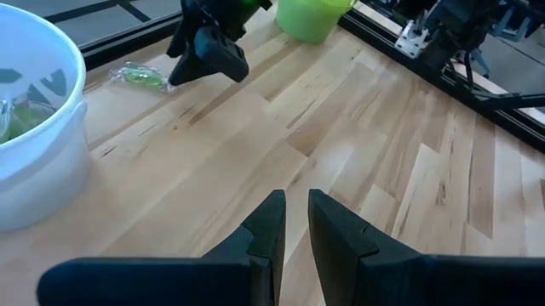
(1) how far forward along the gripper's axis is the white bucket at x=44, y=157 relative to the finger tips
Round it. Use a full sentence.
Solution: To be level with the white bucket, the gripper must still advance 0.06 m.
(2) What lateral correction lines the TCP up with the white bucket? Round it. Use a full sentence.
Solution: Taken left-right from the claw, the white bucket is located 0.15 m left.
